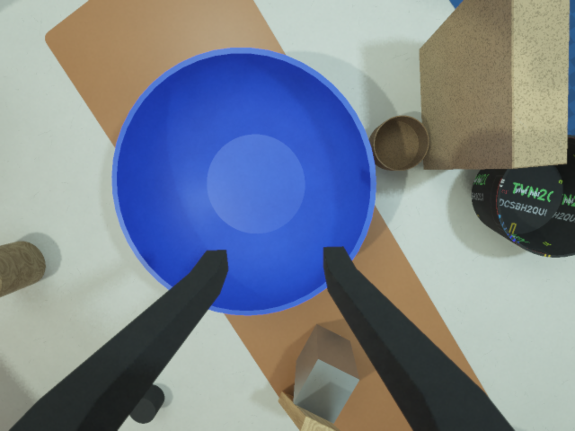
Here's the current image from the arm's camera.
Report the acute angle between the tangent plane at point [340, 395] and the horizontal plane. 0 deg
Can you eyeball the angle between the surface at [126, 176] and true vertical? 7 deg
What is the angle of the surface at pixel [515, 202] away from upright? 90 deg
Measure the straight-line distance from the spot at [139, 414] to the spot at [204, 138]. 35 cm
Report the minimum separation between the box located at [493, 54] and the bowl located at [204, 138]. 7 cm
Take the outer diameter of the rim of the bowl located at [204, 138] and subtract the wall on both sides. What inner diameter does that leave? 23 cm
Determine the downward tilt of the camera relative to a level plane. 81 deg
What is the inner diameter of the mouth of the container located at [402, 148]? 5 cm
